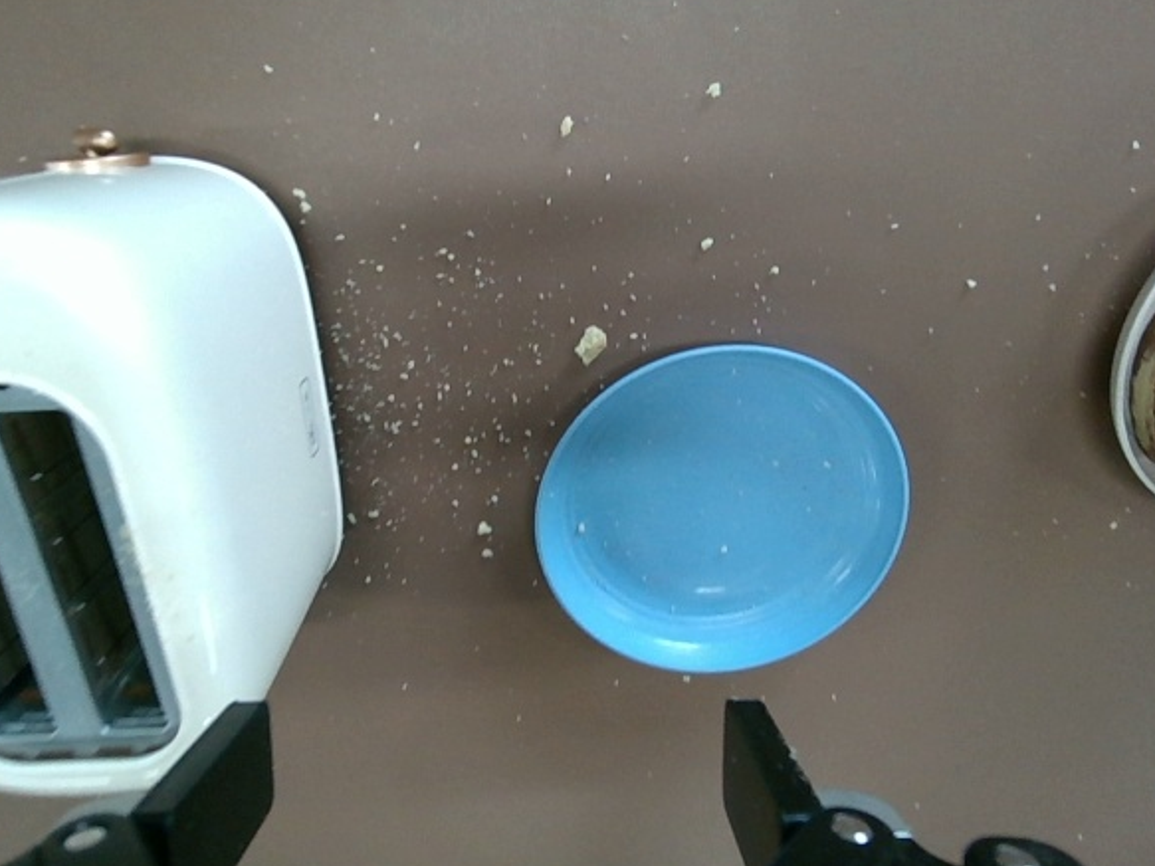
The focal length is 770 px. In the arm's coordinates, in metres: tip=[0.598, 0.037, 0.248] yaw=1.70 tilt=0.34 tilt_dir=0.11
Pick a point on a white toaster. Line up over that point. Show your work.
White toaster: pixel (127, 482)
Where the gripper would land: (529, 345)
Offset right in the image ≈ -0.123 m
Offset up in the image ≈ 0.011 m (measured in the arm's xy plane; from this camera angle, the point appears below the landing spot)
Image right, in the arm's axes = (cos(yaw), sin(yaw)) = (cos(1.70), sin(1.70)) = (-0.129, 0.992)
Image up, in the arm's axes = (-sin(yaw), cos(yaw)) = (-0.992, -0.129)
Move = offset right × image right + offset up × image up = -0.123 × (-0.129, 0.992) + 0.011 × (-0.992, -0.129) = (0.005, -0.123) m
Target = tip + move = (0.598, 0.037) + (0.005, -0.123) = (0.603, -0.086) m
Distance to move = √(0.005² + (-0.123)²) = 0.123 m
Already lined up (within 0.02 m)? 0.123 ≥ 0.02, so no
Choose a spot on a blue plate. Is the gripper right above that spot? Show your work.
Blue plate: pixel (722, 518)
Where the gripper would land: (529, 345)
Offset right in the image ≈ 0.105 m
Offset up in the image ≈ -0.102 m
Image right, in the arm's axes = (cos(yaw), sin(yaw)) = (cos(1.70), sin(1.70)) = (-0.129, 0.992)
Image up, in the arm's axes = (-sin(yaw), cos(yaw)) = (-0.992, -0.129)
Move = offset right × image right + offset up × image up = 0.105 × (-0.129, 0.992) + (-0.102) × (-0.992, -0.129) = (0.088, 0.117) m
Target = tip + move = (0.598, 0.037) + (0.088, 0.117) = (0.686, 0.154) m
Distance to move = √(0.088² + 0.117²) = 0.146 m
Lined up (within 0.02 m)? 0.146 ≥ 0.02, so no
